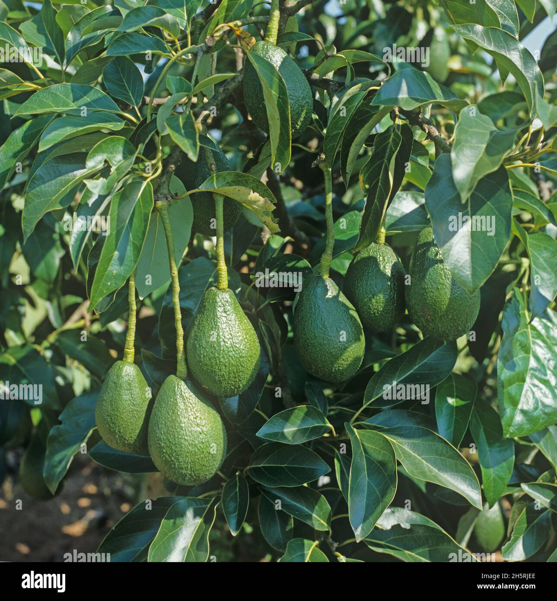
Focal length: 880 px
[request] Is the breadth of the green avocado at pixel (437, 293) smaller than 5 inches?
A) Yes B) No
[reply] A
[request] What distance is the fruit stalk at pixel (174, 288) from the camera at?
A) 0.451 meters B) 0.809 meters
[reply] B
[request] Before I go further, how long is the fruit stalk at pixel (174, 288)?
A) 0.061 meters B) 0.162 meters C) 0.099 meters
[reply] B
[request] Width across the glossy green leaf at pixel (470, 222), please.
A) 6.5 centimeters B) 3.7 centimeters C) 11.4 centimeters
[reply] A
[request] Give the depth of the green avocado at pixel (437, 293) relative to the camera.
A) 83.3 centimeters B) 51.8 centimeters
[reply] A
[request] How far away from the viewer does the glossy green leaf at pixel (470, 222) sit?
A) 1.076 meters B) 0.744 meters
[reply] B
